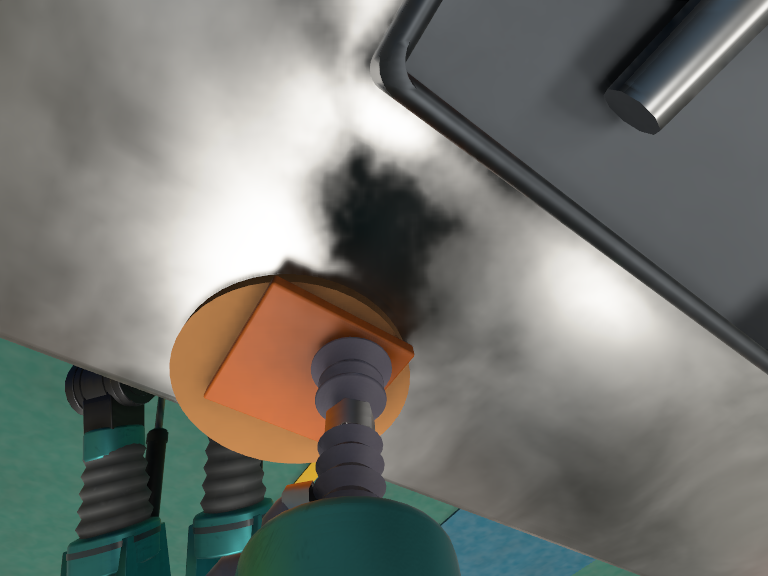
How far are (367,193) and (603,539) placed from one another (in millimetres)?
220

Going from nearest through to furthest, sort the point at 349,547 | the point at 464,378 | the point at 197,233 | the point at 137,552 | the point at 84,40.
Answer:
the point at 349,547 < the point at 84,40 < the point at 197,233 < the point at 464,378 < the point at 137,552

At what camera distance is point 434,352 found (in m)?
0.139

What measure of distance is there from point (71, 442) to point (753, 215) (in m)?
1.709

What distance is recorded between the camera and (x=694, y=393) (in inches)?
6.22

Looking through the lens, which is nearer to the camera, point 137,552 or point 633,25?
point 633,25

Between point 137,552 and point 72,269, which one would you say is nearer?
point 72,269

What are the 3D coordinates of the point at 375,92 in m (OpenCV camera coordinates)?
(-0.002, -0.049, 0.098)

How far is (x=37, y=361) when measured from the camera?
112.8 cm

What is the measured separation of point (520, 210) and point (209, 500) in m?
0.608

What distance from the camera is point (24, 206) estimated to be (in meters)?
0.105

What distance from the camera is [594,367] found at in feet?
0.483

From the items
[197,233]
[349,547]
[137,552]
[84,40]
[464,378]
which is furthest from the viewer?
[137,552]

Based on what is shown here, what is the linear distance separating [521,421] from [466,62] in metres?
0.131

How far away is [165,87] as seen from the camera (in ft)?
0.309

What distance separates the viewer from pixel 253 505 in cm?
56.1

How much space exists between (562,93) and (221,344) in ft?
0.392

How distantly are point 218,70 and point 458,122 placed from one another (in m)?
0.064

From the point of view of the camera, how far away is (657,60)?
8.5 centimetres

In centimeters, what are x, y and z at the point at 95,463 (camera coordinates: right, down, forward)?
(-42.7, 26.0, 58.3)

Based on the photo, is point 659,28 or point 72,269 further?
point 72,269

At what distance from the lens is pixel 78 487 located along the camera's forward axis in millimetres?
1389

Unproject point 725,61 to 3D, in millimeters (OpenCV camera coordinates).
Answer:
(72, -48, 83)
